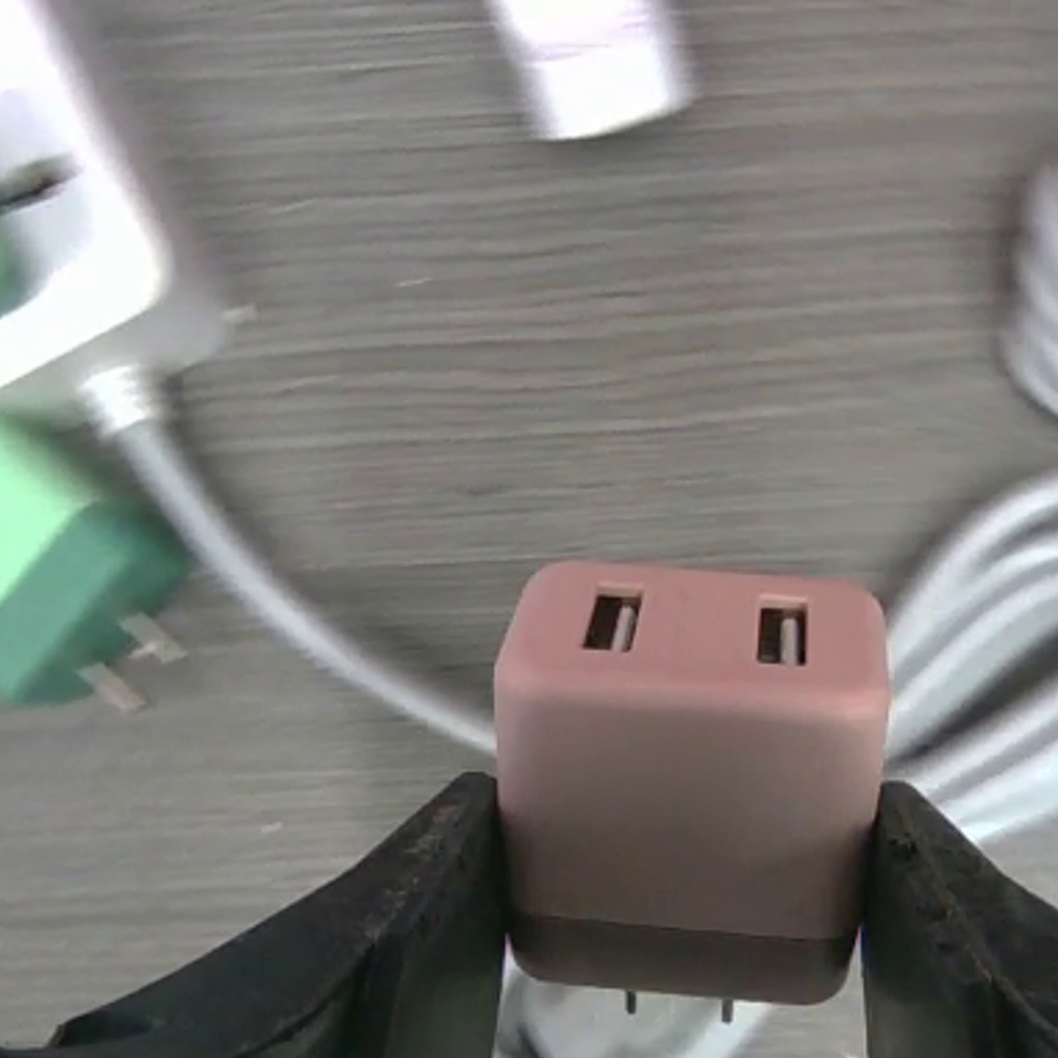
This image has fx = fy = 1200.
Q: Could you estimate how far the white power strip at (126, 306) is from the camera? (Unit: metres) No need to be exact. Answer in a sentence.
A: Along the camera's viewing axis, the white power strip at (126, 306) is 0.22 m out.
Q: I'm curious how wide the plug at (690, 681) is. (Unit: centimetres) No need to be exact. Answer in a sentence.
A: A grasp on the plug at (690, 681) requires a jaw opening of about 4 cm.
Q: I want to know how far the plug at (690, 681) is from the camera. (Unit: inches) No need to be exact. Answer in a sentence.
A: The range from the camera to the plug at (690, 681) is 5 in.
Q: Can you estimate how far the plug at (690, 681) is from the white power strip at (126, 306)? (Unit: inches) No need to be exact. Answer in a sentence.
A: The 3D distance between the white power strip at (126, 306) and the plug at (690, 681) comes to 6 in.
